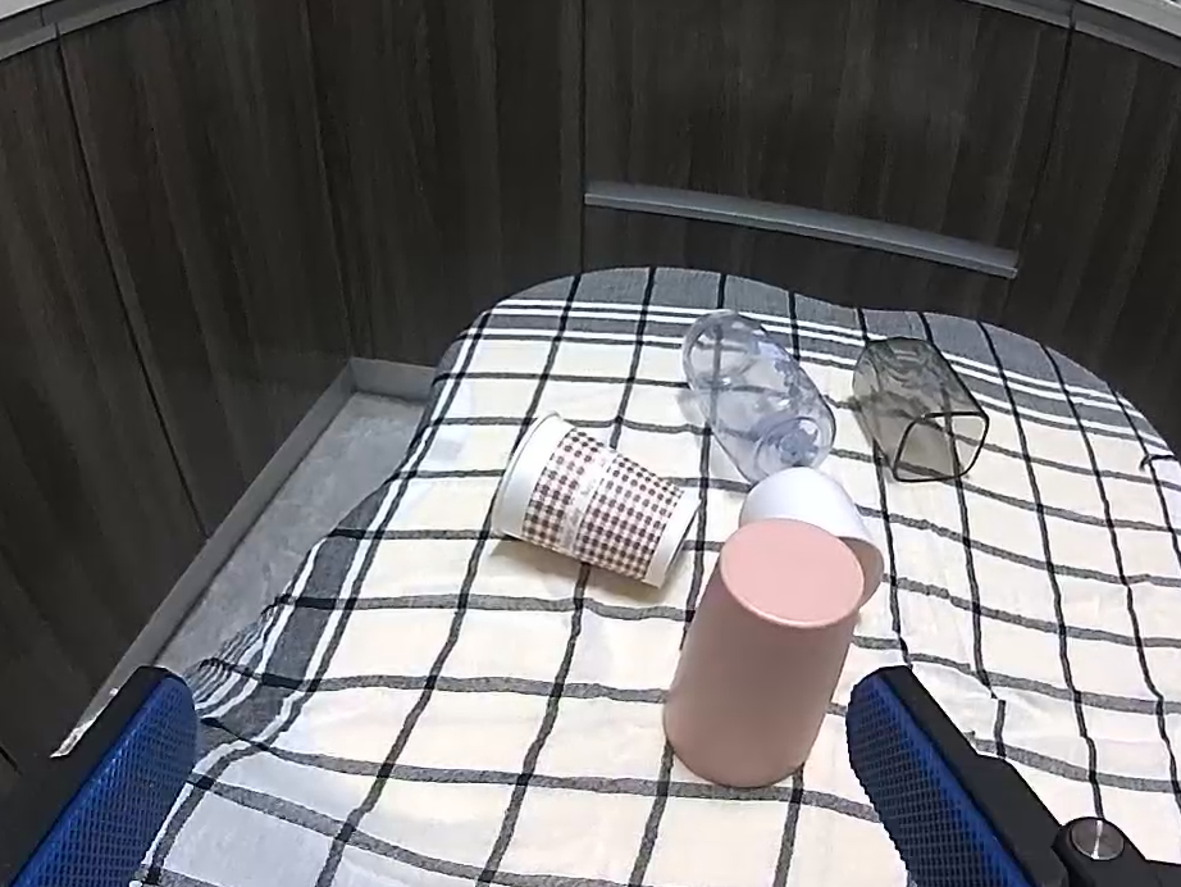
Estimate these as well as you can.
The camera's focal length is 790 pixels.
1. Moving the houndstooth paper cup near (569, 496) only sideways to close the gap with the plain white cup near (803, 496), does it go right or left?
right
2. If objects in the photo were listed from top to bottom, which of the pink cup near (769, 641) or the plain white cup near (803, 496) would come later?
the pink cup
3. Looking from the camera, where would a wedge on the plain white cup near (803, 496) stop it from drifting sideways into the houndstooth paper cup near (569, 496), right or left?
left
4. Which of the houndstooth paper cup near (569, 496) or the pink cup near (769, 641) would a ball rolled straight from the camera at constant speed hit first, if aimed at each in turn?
the pink cup
